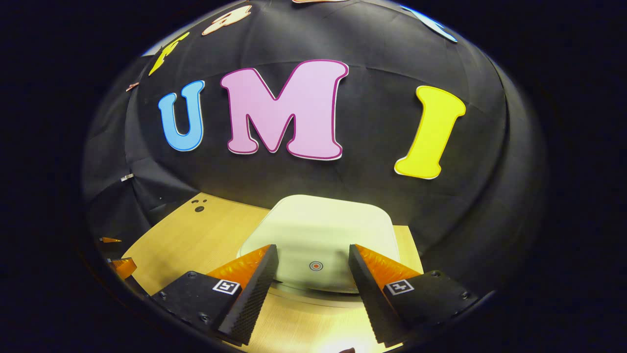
Check if point <277, 82> is closer to camera than point <330, 167>. Reply YES or NO. Answer: YES
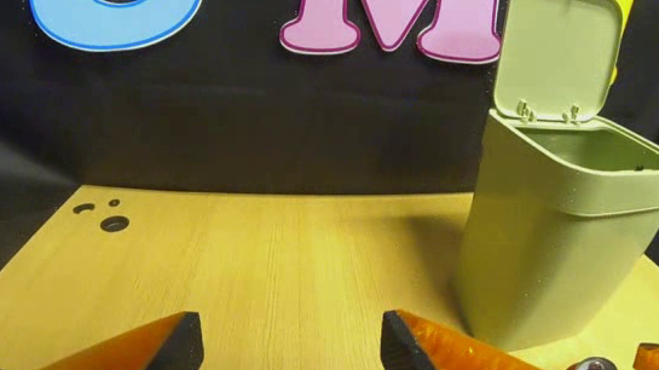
Check if point <337, 197> is closer to camera than point <63, 260>. Reply YES or NO. Answer: NO
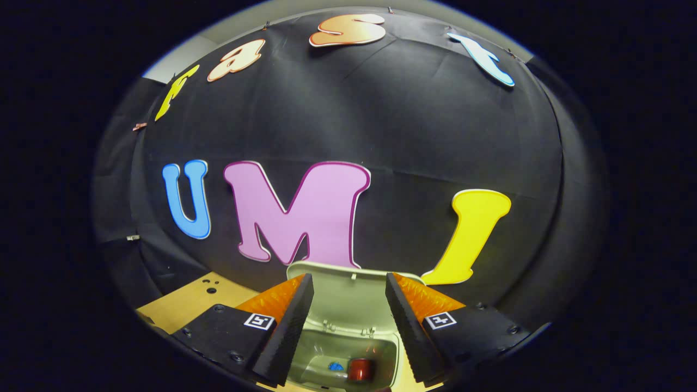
Check if point <424, 158> is closer to camera than point <369, 297>. Reply YES or NO. Answer: NO
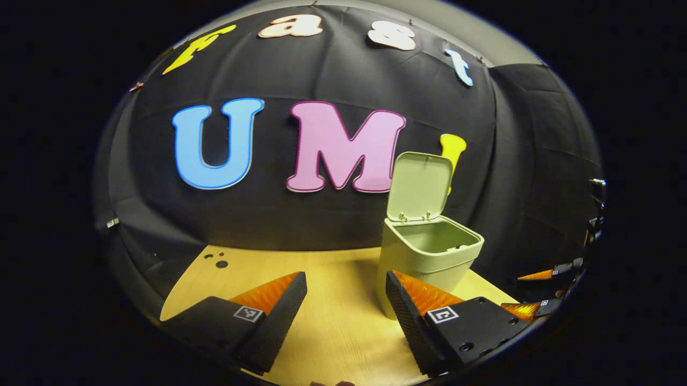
Check if point <279, 284> is closer to camera than point <228, 173>. Reply YES or NO. Answer: YES
